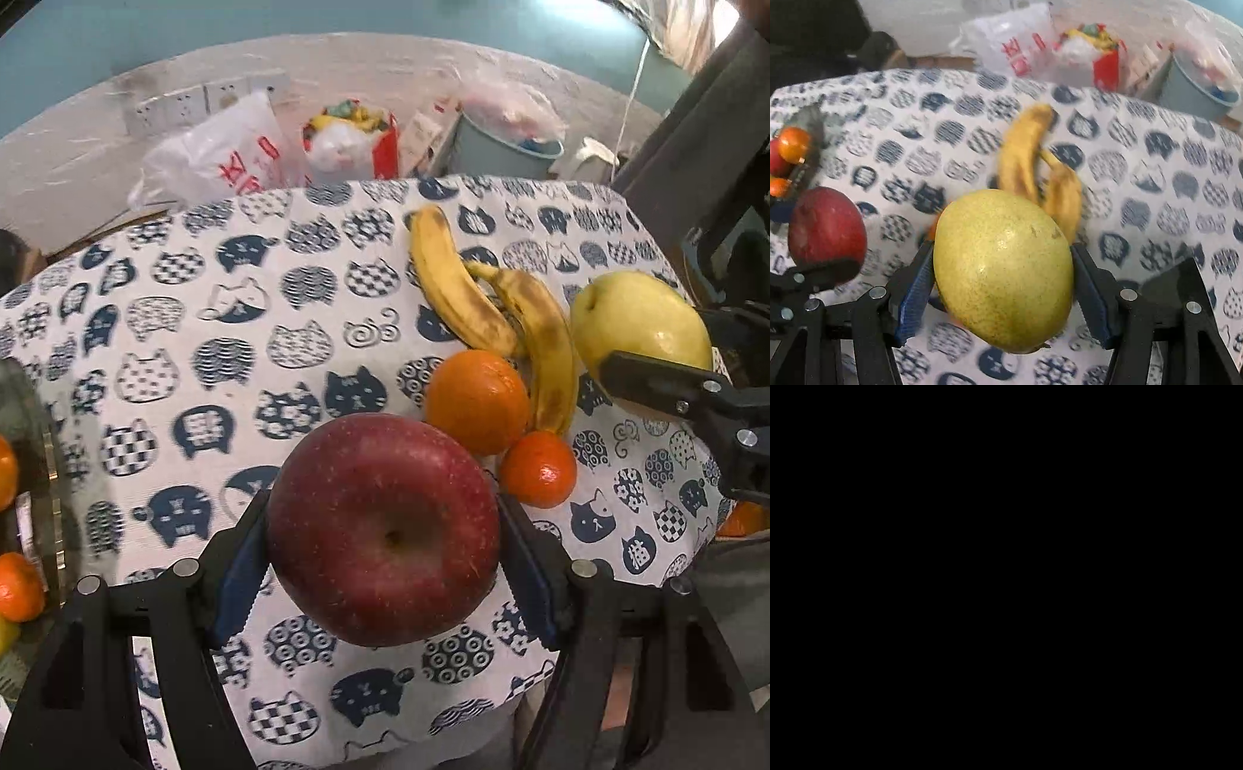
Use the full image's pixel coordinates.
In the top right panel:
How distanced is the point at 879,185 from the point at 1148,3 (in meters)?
0.79

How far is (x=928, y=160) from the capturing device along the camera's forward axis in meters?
0.28

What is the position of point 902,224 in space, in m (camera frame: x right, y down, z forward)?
(-0.115, 0.036, 0.250)

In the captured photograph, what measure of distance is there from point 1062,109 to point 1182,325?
0.26 metres

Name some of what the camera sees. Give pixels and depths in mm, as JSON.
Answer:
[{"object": "yellow-green pear", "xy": [1002, 270], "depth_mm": 87}]

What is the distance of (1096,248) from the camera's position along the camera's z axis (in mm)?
223

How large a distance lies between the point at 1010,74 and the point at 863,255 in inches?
25.43

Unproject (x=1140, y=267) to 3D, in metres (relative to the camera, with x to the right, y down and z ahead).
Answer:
(0.137, 0.077, 0.210)

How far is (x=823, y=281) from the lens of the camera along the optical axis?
106 millimetres

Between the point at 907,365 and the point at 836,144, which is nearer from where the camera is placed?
the point at 907,365

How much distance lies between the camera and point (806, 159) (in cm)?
30.1

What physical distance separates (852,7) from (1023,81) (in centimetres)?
97.1

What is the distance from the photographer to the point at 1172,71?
1.564ft

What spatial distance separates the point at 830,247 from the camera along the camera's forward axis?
122 mm

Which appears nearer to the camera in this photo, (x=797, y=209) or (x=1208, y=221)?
(x=797, y=209)

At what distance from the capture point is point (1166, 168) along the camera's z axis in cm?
23.9

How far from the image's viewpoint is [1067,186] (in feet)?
0.69

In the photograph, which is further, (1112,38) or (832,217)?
(1112,38)
